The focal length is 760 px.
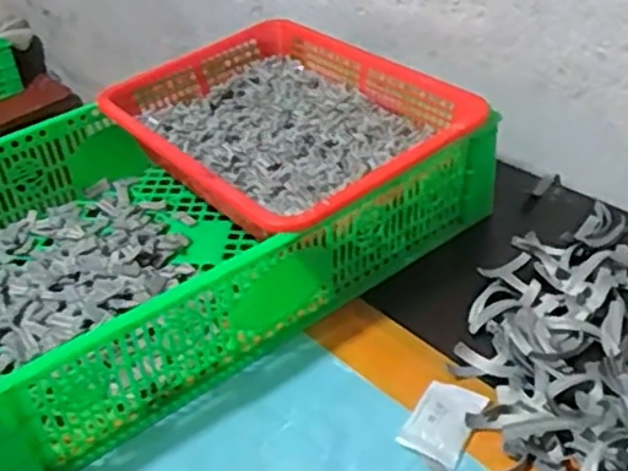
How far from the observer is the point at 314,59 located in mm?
775

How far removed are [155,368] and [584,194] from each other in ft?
1.402

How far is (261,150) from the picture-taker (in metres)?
0.702

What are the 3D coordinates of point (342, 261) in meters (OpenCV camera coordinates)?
(0.022, 0.020, 0.591)

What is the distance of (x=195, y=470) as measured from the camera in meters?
0.483

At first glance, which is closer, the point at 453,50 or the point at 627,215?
the point at 627,215

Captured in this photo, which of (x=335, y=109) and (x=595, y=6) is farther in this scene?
(x=335, y=109)

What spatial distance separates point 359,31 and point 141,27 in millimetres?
544

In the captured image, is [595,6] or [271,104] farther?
[271,104]

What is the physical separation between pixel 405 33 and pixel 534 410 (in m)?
0.432

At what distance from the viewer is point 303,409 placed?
1.713 ft

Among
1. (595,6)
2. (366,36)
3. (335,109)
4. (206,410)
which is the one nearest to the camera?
(206,410)

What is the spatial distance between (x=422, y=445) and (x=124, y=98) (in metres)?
0.417

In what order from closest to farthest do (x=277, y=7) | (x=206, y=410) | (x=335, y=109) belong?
(x=206, y=410)
(x=335, y=109)
(x=277, y=7)

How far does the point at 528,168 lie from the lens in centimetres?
75.5

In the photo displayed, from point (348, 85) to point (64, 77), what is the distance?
916 mm

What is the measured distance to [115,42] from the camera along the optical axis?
1.298 metres

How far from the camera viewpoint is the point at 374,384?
0.532m

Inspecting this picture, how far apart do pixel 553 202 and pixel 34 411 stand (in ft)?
1.571

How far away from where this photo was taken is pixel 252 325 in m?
0.558

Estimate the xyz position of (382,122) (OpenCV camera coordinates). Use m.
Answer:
(0.061, -0.102, 0.684)

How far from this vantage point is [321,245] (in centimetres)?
56.3

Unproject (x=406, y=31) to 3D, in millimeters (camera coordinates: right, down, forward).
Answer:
(94, -209, 776)
